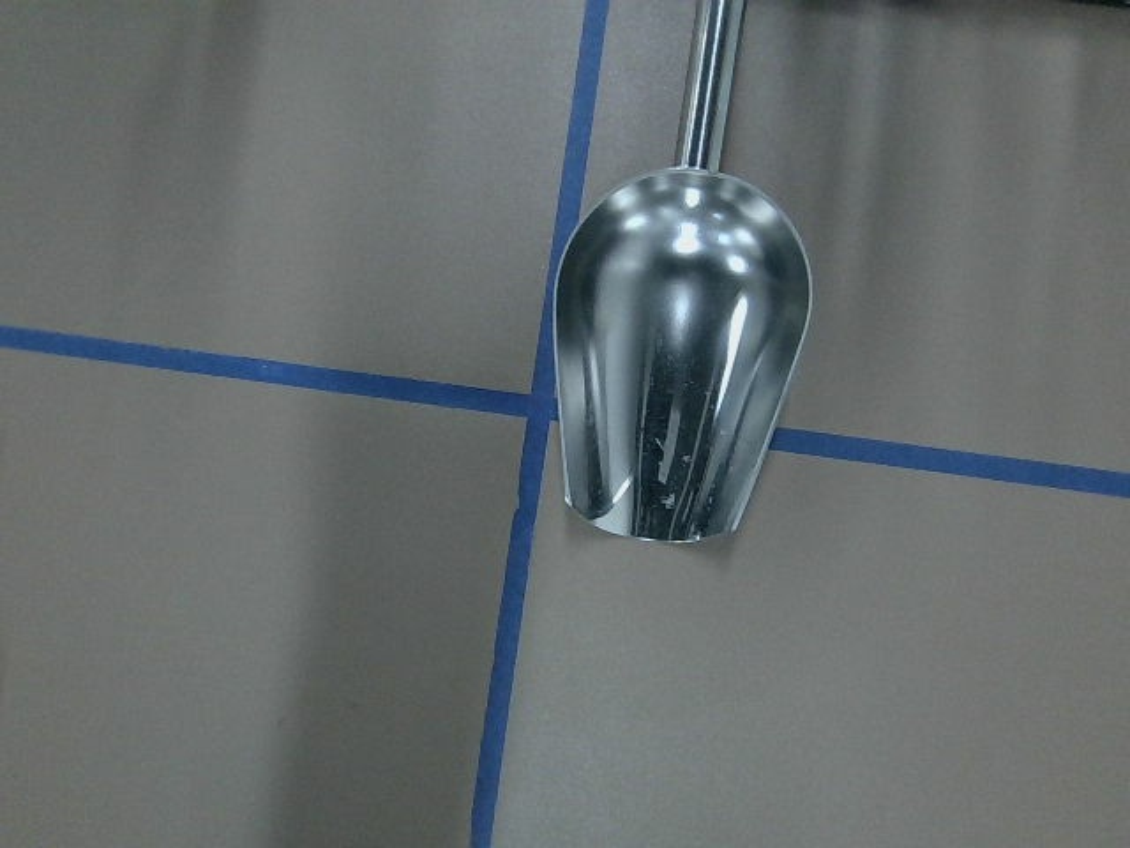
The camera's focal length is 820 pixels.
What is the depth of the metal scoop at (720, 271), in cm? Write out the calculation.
Physical span ~ 9.5 cm
Opposite edges: (560, 271), (809, 271)
Span in pixels = 809 - 560 = 249 px
Distance from the camera = focal length * physical span / span in pixels = 820 * 9.5 / 249 = 31.3 cm
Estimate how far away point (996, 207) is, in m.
0.344
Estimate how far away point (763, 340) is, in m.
0.313
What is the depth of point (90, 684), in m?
0.361
